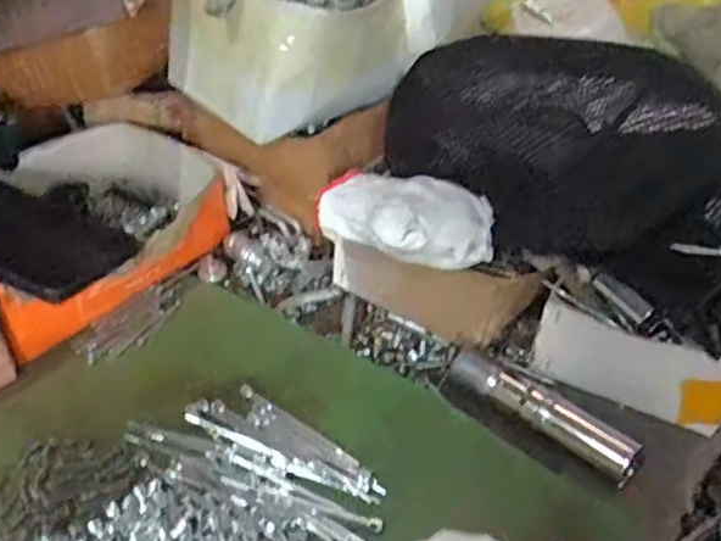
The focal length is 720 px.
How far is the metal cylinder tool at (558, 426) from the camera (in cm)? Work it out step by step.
Edge pixels: (458, 353), (635, 470)
Real span parallel to the image plane ≈ 13.0 cm
Apparent span = √((635 - 458)² + (470 - 353)²) = 212 px
Distance = focal length · real span / apparent span = 720 · 13.0 / 212 = 44.2 cm
